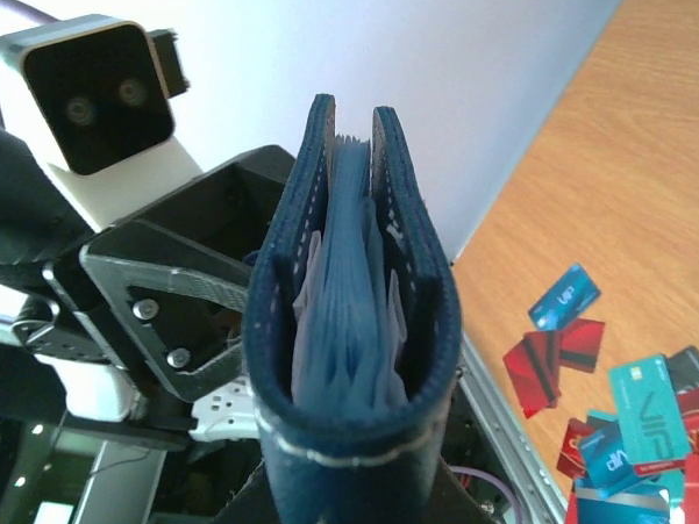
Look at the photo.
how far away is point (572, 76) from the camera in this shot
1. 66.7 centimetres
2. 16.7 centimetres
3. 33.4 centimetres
1
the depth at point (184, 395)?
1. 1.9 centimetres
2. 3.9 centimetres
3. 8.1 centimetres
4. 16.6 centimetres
4
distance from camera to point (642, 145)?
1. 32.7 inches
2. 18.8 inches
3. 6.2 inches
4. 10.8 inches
2
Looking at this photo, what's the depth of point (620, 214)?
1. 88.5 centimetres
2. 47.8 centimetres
2
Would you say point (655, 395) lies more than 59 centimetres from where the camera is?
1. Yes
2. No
2
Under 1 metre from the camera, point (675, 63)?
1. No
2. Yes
2
